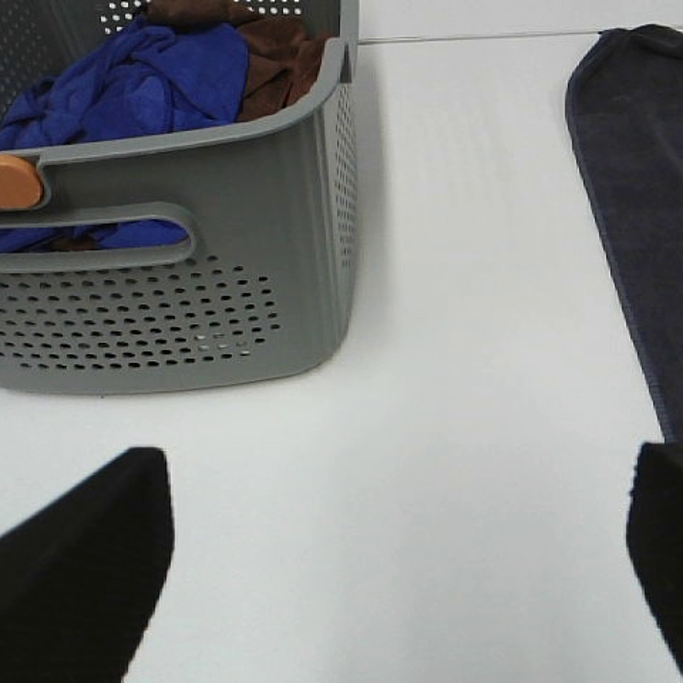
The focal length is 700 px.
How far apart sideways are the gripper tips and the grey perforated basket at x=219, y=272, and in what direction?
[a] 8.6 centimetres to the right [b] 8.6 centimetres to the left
[b]
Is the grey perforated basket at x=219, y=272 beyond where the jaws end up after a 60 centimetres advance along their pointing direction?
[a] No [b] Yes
[a]
